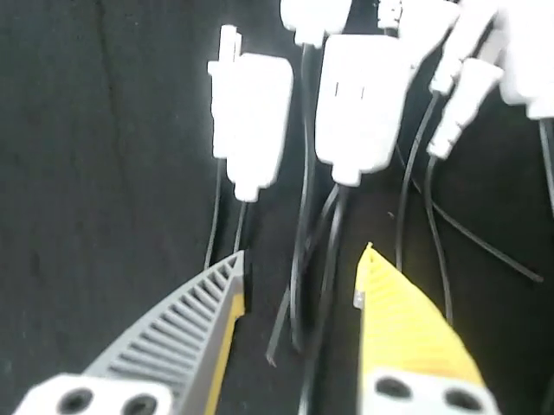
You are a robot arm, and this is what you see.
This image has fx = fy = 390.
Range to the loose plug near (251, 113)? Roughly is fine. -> 16 cm
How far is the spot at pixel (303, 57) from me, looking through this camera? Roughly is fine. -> 17 cm
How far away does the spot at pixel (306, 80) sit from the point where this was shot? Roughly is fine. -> 17 cm
